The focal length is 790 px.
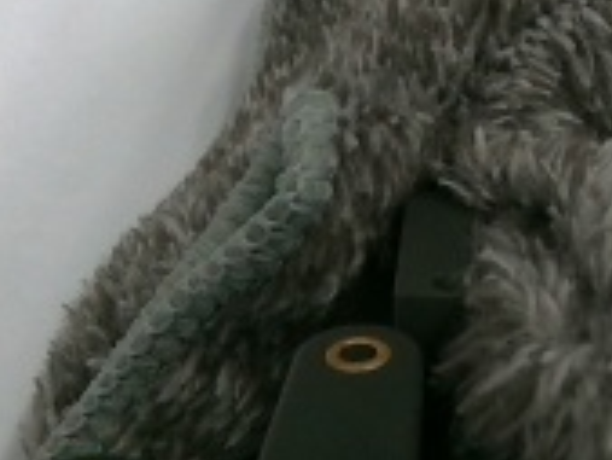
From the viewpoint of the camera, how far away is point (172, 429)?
0.322 ft

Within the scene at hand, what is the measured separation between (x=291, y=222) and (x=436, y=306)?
0.023 meters

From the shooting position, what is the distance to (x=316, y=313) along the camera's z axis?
0.098m

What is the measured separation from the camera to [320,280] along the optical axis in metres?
0.097

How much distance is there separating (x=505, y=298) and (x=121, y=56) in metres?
0.125

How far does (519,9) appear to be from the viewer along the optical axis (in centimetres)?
9.7

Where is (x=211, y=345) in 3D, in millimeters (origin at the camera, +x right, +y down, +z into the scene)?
(-10, 14, 98)

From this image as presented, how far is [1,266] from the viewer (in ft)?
0.526

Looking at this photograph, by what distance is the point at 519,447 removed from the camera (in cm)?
6.6

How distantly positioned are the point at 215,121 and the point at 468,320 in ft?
0.345

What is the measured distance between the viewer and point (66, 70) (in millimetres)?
176

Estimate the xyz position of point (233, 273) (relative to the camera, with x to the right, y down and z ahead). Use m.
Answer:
(-0.008, 0.005, 0.096)

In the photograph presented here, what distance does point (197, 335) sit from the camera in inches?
3.84

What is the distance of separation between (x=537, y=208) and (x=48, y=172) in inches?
4.41

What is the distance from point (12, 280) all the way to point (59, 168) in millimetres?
24

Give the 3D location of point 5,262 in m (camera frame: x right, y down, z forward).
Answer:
(-0.054, 0.006, 0.161)

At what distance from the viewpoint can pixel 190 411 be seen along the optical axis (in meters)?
0.098

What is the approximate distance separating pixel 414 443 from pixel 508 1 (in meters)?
0.061
